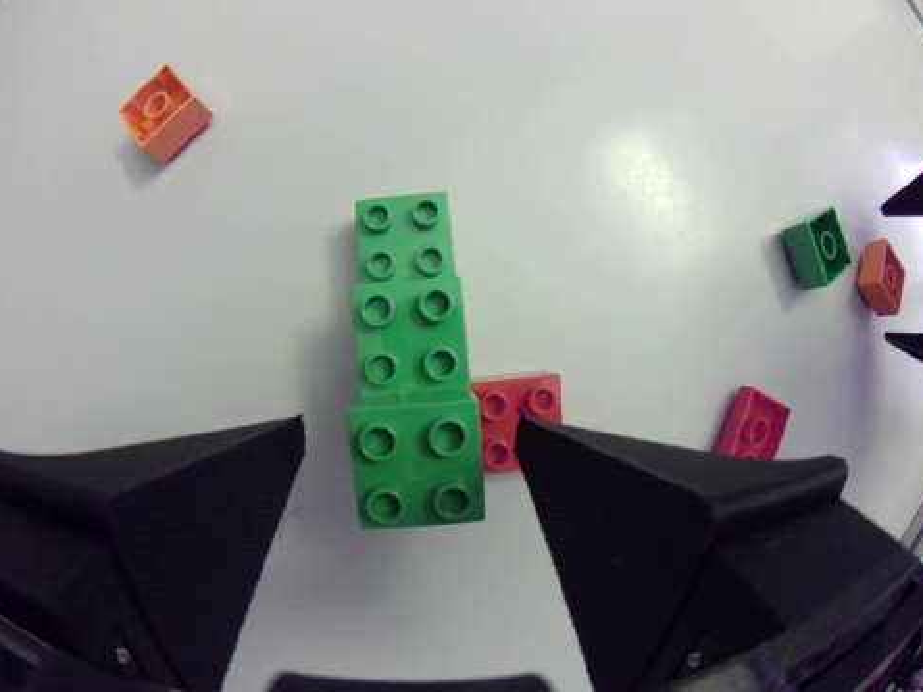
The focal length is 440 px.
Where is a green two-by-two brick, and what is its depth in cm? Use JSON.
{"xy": [412, 420], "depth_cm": 10.5}
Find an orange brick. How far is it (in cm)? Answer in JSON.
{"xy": [164, 114], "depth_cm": 15.1}
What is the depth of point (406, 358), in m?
0.118
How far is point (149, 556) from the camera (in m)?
0.050
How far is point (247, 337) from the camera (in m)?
0.161
